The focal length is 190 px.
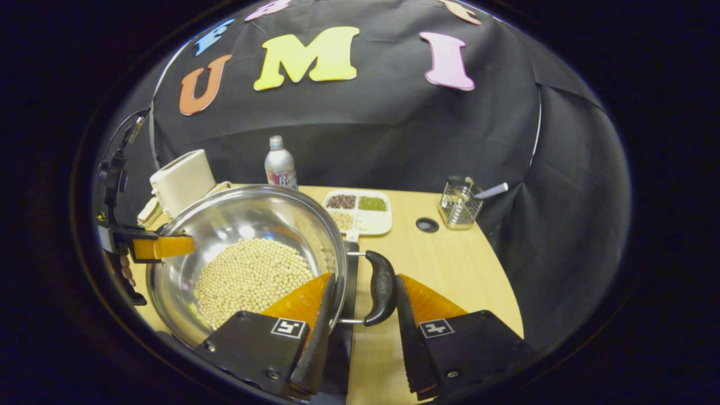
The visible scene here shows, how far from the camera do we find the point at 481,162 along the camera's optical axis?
0.52 meters

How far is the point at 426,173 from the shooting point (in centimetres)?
58.2

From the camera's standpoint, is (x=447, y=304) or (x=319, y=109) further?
(x=319, y=109)

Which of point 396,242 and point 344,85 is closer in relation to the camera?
point 396,242

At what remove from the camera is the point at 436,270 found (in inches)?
10.65

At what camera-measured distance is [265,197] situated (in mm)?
224

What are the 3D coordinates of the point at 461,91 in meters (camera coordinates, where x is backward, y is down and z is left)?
(-0.387, -0.417, -0.319)

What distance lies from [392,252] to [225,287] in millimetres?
275

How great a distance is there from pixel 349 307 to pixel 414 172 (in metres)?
0.52

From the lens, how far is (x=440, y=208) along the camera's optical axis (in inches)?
15.84

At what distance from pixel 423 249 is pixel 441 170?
1.248 feet

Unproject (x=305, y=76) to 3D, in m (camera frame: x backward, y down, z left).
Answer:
(-0.410, -0.481, 0.182)

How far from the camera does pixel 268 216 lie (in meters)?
0.23

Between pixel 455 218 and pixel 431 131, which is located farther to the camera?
pixel 431 131

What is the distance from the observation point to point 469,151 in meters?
0.51

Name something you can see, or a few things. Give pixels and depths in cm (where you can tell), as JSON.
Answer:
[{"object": "wooden table", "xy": [467, 270], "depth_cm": 26.4}, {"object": "glass holder", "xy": [458, 202]}]

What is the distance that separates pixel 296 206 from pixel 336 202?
22.0 cm

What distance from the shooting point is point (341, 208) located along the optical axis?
0.41m
